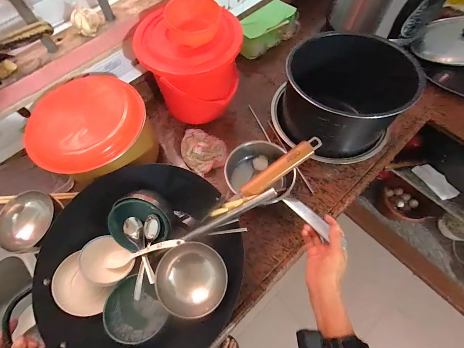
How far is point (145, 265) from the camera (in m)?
0.463
